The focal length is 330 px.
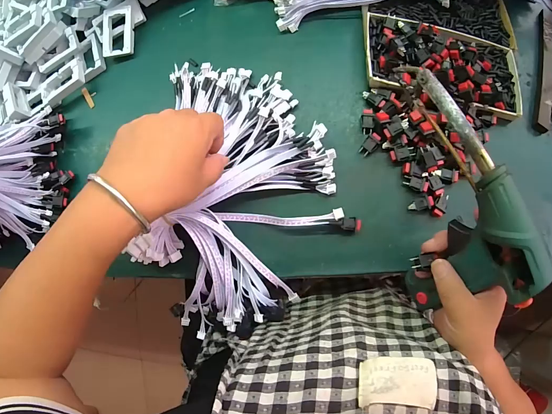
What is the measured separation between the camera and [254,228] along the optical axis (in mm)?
318

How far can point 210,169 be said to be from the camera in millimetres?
259

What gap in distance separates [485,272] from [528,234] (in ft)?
0.16

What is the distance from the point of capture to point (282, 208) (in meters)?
0.31

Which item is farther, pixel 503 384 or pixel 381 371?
pixel 503 384

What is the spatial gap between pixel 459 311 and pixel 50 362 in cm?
31.3

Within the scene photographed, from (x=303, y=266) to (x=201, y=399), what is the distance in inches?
6.50

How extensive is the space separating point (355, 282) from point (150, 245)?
0.23 m

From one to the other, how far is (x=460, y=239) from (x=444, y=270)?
2.7cm

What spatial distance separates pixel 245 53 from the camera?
1.121 ft

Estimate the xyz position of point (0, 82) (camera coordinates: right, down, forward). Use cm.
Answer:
(-39.3, -19.0, 32.1)

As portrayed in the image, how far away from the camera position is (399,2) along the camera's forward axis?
31.3 centimetres

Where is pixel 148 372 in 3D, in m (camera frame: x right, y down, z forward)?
(-0.500, 0.660, 1.105)

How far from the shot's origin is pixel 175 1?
1.173 feet

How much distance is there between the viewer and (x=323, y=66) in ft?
1.09

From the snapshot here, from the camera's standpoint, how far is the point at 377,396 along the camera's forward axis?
6.86 inches

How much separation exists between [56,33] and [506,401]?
2.207 feet

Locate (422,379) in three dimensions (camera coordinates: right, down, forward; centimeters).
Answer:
(10.4, 11.6, 18.6)

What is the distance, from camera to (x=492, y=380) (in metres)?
0.22
